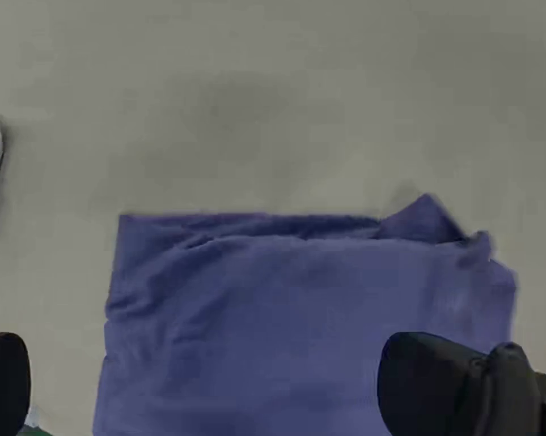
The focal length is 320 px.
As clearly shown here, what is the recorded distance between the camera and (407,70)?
343 millimetres

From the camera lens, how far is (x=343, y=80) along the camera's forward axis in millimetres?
329

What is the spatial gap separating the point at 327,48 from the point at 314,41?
0.059 feet

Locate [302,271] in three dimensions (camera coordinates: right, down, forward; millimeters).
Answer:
(25, 44, 265)

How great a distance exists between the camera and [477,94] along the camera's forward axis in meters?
0.348

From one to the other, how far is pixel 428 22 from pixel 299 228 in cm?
35.6

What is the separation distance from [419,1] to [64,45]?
1.689 ft

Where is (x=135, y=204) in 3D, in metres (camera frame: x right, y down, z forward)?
(-0.123, -0.011, 0.272)

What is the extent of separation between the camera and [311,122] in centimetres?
31.1

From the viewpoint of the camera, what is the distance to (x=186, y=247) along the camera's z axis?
0.261m

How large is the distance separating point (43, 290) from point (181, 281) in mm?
132

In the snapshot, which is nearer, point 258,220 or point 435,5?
point 258,220

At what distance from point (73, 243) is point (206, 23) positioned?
295 millimetres

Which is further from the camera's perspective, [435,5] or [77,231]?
[435,5]

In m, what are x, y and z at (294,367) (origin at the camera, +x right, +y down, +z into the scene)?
(0.021, 0.118, 0.244)

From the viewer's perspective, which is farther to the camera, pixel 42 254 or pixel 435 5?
pixel 435 5

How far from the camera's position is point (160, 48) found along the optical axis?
0.321 metres

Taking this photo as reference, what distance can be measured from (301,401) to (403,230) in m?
0.172

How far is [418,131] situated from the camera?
0.322 m

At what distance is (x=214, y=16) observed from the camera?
34.1cm

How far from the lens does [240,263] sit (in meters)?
0.262
